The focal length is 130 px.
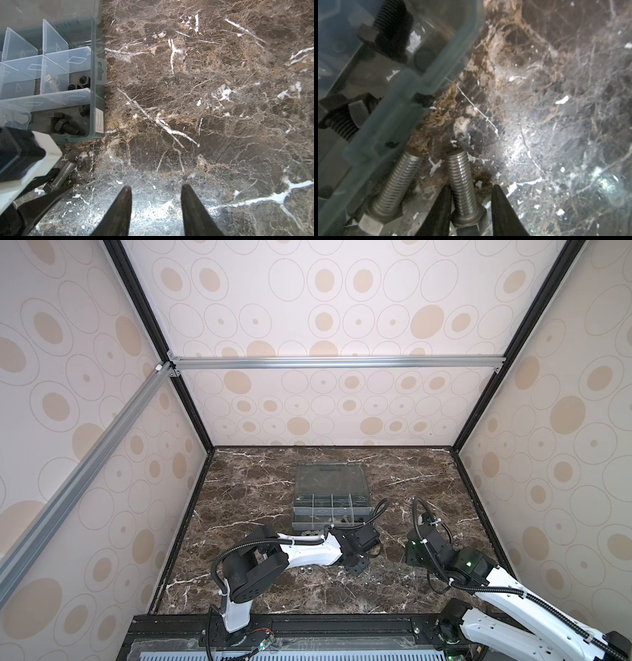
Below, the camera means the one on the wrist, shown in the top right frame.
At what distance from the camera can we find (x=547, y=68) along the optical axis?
9.6 cm

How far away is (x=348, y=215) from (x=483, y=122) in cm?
12.5

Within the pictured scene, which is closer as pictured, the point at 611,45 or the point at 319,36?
the point at 319,36

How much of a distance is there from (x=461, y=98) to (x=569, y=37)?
0.086m

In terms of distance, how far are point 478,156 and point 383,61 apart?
0.305 ft

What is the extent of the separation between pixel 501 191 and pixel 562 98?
76mm

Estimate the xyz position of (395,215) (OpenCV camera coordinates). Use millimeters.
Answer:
(-53, 61, 87)

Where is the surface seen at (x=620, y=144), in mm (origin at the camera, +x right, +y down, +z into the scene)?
(111, 19, 104)

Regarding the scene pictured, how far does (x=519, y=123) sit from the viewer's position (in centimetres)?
10.0

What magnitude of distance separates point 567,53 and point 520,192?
0.102m

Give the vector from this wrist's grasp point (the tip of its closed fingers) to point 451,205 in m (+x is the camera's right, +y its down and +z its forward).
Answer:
(-0.014, 0.010, 0.004)

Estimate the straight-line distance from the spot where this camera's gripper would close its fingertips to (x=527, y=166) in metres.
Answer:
0.047

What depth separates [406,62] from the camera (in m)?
0.092

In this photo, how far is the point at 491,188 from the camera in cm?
10.4

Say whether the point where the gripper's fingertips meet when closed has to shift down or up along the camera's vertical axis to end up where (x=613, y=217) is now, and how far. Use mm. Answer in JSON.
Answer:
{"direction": "down", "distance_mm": 24}

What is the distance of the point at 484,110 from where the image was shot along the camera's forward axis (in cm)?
9.8

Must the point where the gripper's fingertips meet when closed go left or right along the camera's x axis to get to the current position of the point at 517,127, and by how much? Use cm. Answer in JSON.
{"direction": "right", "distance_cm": 3.5}

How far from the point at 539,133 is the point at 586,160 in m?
0.043

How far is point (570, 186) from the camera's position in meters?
0.106

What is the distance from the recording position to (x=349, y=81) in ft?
0.301

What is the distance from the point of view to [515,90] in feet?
0.319

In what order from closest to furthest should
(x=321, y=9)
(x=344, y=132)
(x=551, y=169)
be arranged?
(x=321, y=9), (x=344, y=132), (x=551, y=169)

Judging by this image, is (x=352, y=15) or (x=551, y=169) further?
(x=551, y=169)

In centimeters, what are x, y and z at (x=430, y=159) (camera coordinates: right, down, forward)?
(-3.4, 2.9, 10.1)

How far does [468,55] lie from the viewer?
0.094 m

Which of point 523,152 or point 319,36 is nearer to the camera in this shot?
point 319,36

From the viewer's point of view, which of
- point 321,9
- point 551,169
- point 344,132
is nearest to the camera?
point 321,9
